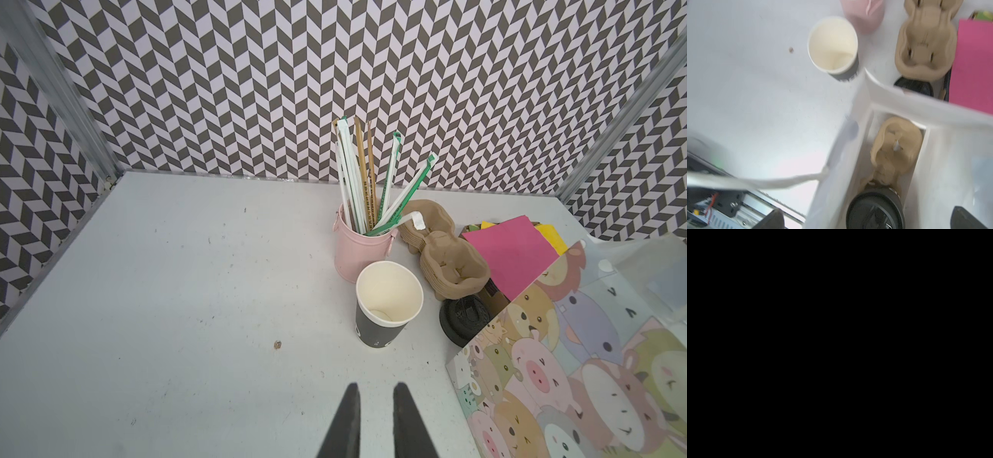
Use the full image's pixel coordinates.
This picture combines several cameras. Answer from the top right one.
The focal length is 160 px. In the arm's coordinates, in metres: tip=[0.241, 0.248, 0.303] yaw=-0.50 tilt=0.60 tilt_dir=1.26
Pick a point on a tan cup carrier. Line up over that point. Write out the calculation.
Tan cup carrier: at (895, 147)
Where the gripper would land: (875, 164)
Offset right in the image ≈ 0.045 m
Offset up in the image ≈ 0.036 m
Image right, in the arm's axes = (cos(yaw), sin(yaw)) = (cos(-0.50), sin(-0.50)) = (0.878, -0.479)
Image up, in the arm's axes = (-sin(yaw), cos(yaw)) = (0.479, 0.878)
Move = offset right × image right + offset up × image up = 0.045 × (0.878, -0.479) + 0.036 × (0.479, 0.878) = (0.057, 0.010) m
Goal = tip + move = (0.241, 0.248) + (0.057, 0.010) = (0.298, 0.258) m
Distance to move = √(0.057² + 0.010²) = 0.058 m
Lined up before the move (within 0.02 m)? 0.058 ≥ 0.02, so no
